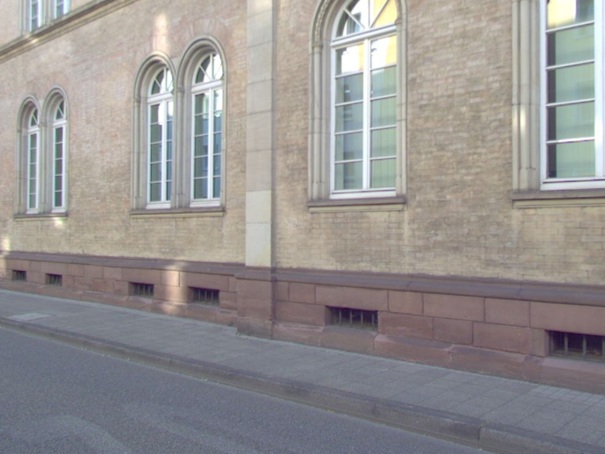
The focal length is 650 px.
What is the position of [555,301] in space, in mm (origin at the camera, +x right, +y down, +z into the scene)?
(2378, 680, 6075)

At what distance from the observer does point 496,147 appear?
21.6ft

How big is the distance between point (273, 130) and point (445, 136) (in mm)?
2684

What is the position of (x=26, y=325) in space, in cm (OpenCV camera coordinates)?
(-455, 157, 1070)

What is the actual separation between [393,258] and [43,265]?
9757mm

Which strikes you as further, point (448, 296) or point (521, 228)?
point (448, 296)

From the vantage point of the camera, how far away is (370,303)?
24.9 feet

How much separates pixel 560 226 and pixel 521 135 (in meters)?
0.95

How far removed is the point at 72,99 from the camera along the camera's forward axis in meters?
13.7

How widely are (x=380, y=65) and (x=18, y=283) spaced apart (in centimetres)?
1118

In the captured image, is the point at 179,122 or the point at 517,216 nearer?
the point at 517,216

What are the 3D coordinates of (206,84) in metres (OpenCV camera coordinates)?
(-1.62, -2.32, 10.81)

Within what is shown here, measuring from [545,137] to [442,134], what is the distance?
1102mm

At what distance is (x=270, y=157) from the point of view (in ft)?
28.9

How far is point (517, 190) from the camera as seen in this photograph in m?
6.40

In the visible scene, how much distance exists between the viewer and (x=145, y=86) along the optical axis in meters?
12.0

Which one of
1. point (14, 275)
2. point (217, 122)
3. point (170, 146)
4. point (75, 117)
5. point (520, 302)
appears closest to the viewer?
point (520, 302)

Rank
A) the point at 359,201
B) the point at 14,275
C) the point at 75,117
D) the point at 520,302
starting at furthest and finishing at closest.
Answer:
the point at 14,275 > the point at 75,117 > the point at 359,201 > the point at 520,302

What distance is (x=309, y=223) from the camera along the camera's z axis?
841 centimetres

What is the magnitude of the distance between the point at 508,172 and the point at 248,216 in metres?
4.36

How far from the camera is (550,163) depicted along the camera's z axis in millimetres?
6442

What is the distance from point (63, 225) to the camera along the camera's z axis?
13945 mm
